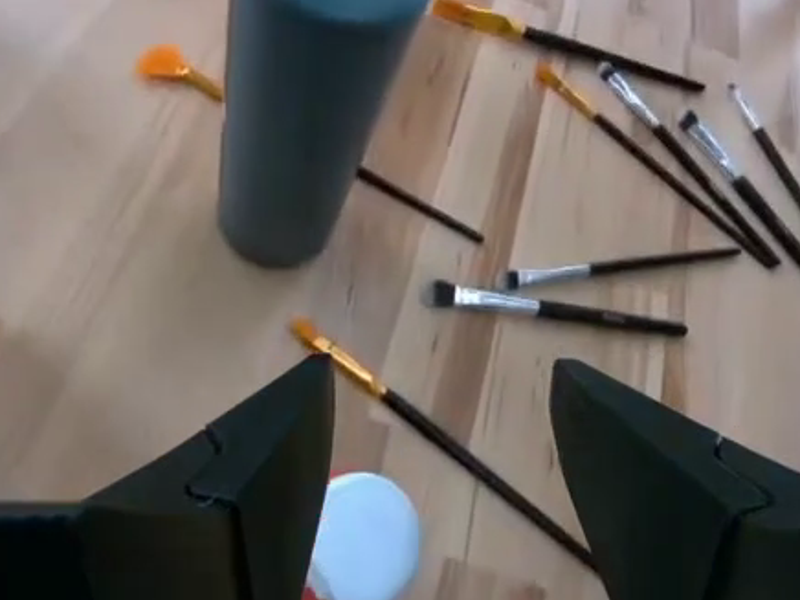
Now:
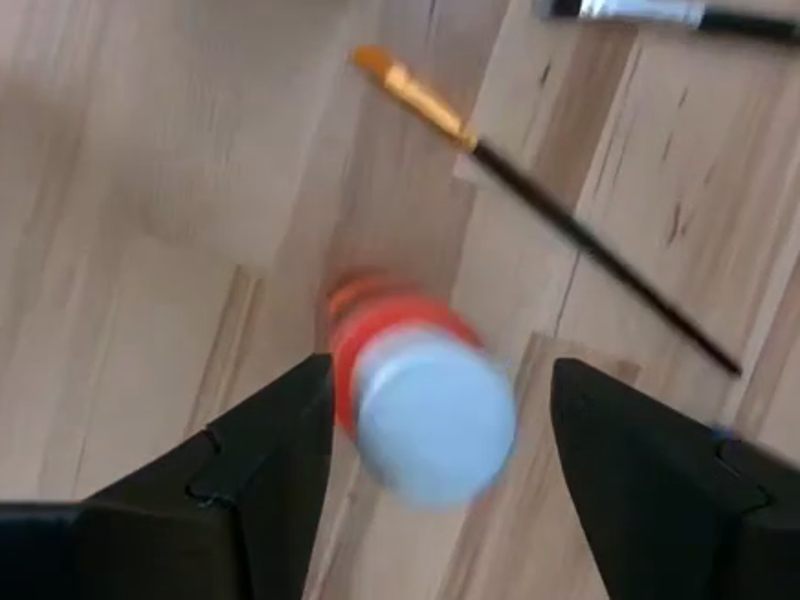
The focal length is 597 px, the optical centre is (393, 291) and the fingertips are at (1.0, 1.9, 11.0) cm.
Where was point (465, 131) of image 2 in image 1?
[376, 383]
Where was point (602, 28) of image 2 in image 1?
[472, 314]
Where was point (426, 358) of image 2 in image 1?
[360, 479]
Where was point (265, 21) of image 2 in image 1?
[225, 301]
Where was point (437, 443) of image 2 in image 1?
[365, 539]
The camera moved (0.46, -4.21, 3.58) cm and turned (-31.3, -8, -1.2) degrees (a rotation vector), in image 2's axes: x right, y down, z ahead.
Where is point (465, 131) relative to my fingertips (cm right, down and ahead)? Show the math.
In image 1: (376, 383)
Lens distortion: small
Without the rotation = (376, 383) rotated by (31.3, 8, 1.2) degrees = (465, 43)
Shift in y = 43 - 131 = -88 px
Pixels from centre = 43 - 291 = -248 px
Depth = (focal length * move down - pixels from centre * move ahead) / shift = (597 * (-4.21) - (-248) * 3.58) / (-88) = (-2513.37 - (-887.84)) / (-88) = -1625.53 / (-88) = 18.5 cm
Right of the camera = (x - centre x) * depth / focal length = (465 - 393) * 18.5 / 597 = 2.2 cm
Down from the camera = (y - centre y) * depth / focal length = (131 - 291) * 18.5 / 597 = -5.0 cm
Offset = (right, down, depth) - fingertips = (2.2, -5.0, 18.5) - (1.0, 1.9, 11.0) = (1.2, -6.9, 7.5) cm
Between the fingers? no
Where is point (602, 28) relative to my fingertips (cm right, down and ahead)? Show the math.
In image 1: (472, 314)
Lens distortion: small
Without the rotation = (472, 314) rotated by (31.3, 8, 1.2) degrees = (583, -44)
Shift in y = -44 - 28 = -72 px
Pixels from centre = -44 - 291 = -335 px
Depth = (focal length * move down - pixels from centre * move ahead) / shift = (597 * (-4.21) - (-335) * 3.58) / (-72) = (-2513.37 - (-1199.3)) / (-72) = -1314.07 / (-72) = 18.3 cm
Right of the camera ≈ 6.5 cm
Down from the camera ≈ -8.1 cm
Offset = (right, down, depth) - fingertips = (6.5, -8.1, 18.3) - (1.0, 1.9, 11.0) = (5.5, -10.0, 7.3) cm
Between the fingers? no
